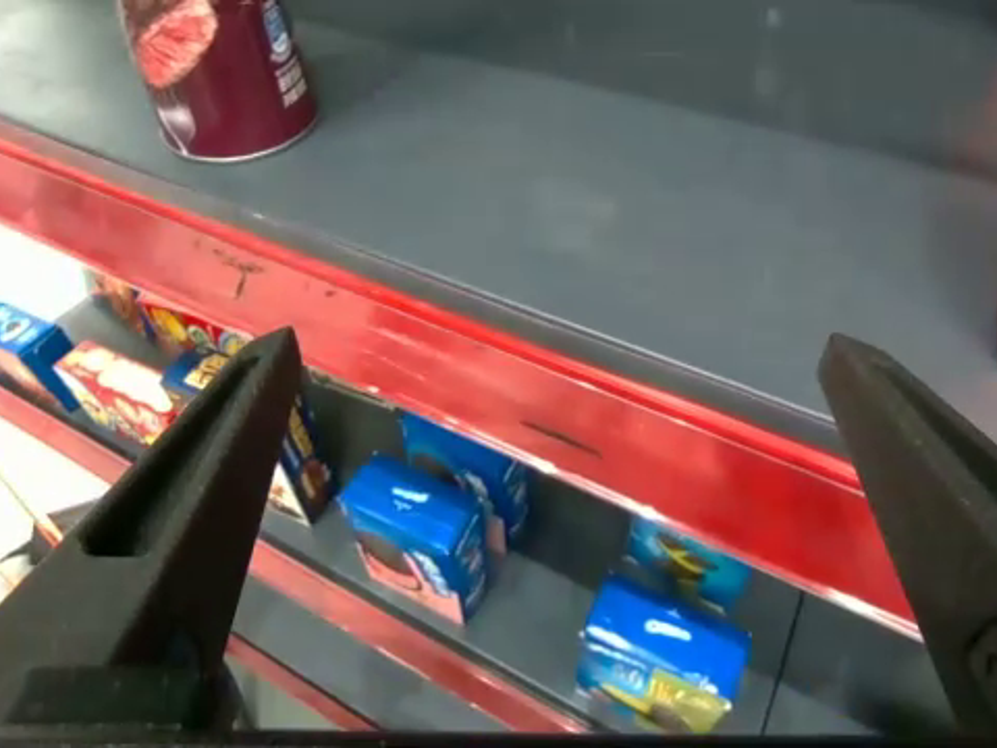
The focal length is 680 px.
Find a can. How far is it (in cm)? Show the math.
Pixel: (217, 55)
Opposite edges: (149, 91), (293, 43)
Apparent span = √((293 − 149)² + (91 − 43)²) = 152 px
Physical span ≈ 5.6 cm
Distance from the camera = focal length × physical span / apparent span = 680 × 5.6 / 152 = 25.1 cm
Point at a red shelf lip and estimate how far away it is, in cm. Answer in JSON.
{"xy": [374, 626], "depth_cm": 59.3}
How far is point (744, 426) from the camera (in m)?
0.18
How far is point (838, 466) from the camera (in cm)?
17.6
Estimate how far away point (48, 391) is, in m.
0.70
